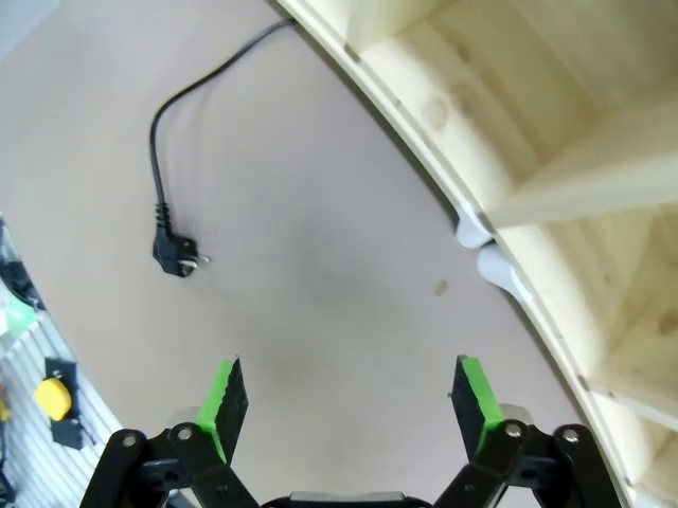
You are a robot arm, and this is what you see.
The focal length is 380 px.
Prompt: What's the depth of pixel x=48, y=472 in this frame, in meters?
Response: 0.467 meters

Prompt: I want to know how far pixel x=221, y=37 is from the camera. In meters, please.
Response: 0.351 meters

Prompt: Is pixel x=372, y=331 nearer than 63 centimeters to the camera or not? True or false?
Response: true

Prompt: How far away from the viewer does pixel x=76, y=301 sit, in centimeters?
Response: 33.9 centimeters

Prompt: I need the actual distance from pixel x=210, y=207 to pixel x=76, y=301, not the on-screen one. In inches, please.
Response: 7.1 inches

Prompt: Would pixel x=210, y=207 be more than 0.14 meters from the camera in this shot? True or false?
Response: true

